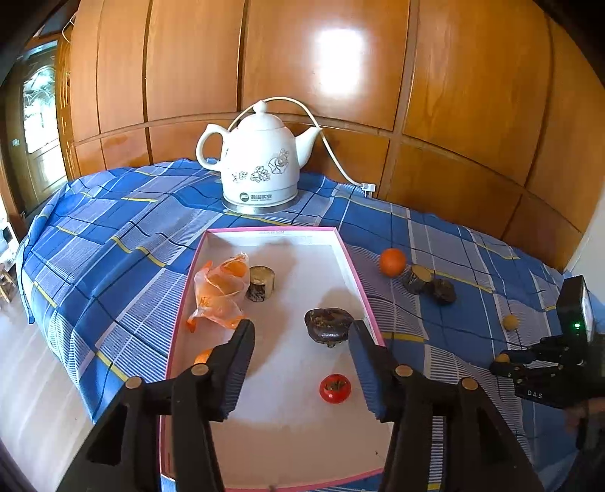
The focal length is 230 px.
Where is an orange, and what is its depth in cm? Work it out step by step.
Location: (391, 263)
Opposite edges: (387, 276), (396, 248)
Span in pixels = √((396 - 387)² + (276 - 248)²) = 29 px
Real span ≈ 4.0 cm
Depth = focal length × real span / span in pixels = 230 × 4.0 / 29 = 31.7 cm
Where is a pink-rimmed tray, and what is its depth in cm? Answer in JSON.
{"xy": [282, 438], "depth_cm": 14.8}
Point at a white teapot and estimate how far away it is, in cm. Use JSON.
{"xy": [261, 161], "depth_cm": 34.6}
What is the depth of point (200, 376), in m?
0.070
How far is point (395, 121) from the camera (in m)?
0.409
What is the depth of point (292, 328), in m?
0.231
